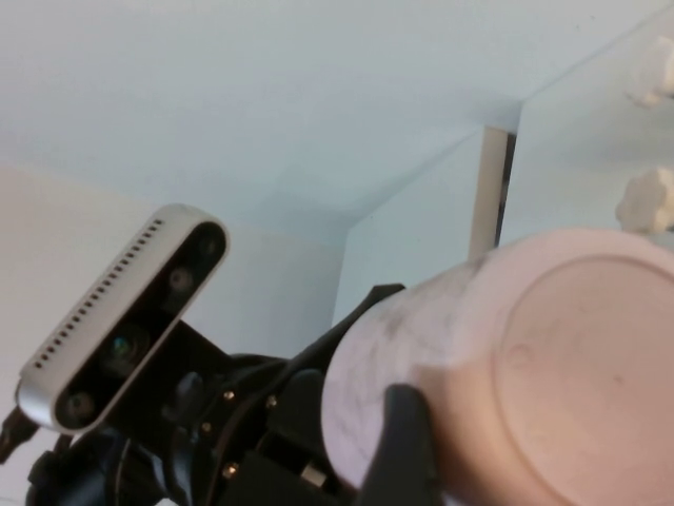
Q: What's the distance from my viewpoint to the spot at pixel (275, 464)?
A: I'd say 0.191 m.
Q: The spot at pixel (38, 104) and the spot at pixel (280, 273): which of them is farther from the lens?
A: Farther: the spot at pixel (280, 273)
Q: What distance separates the spot at pixel (280, 273) from the spot at pixel (38, 104)?
A: Around 0.637 m.
Q: So how far away from us is the spot at pixel (565, 366) in this picture?
A: 0.097 m.
